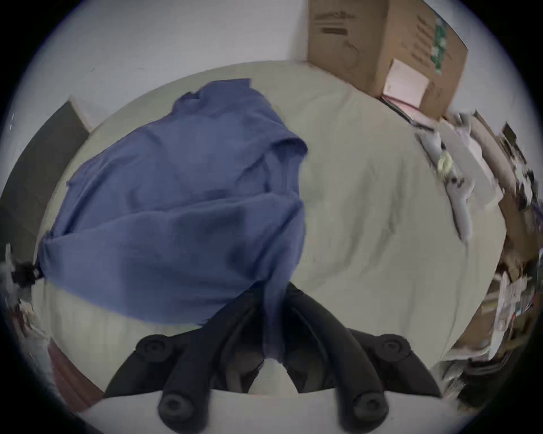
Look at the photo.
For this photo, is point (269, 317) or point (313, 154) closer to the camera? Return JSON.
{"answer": "point (269, 317)"}
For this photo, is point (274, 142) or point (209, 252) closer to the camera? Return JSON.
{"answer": "point (209, 252)"}
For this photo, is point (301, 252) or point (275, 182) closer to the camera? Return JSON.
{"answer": "point (301, 252)"}
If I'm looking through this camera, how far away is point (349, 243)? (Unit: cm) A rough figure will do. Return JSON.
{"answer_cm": 13}
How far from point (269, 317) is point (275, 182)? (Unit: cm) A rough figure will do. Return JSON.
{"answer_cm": 12}
